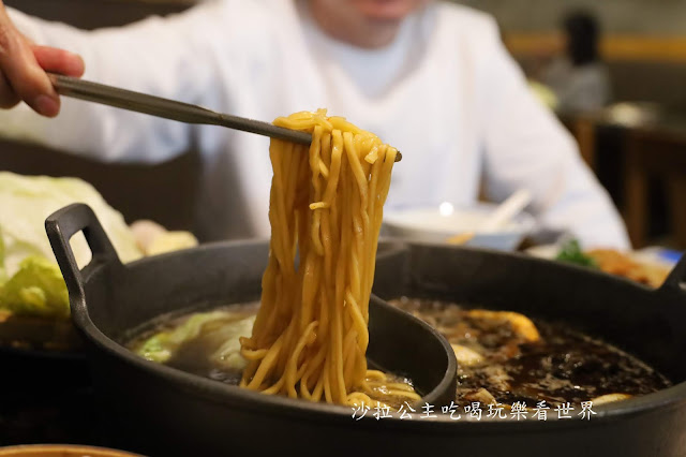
<question>What distance separates the chopsticks at [170, 108] from the camera, in cm? Digits only.</question>
<answer>47.9</answer>
<question>how wide would u say the chopsticks at [170, 108] is
Use cm. Digits only.</question>
<answer>0.8</answer>
<question>Can you tell me which is farther away, the white bowl or the pot handle at [63, 248]?</question>
<answer>white bowl</answer>
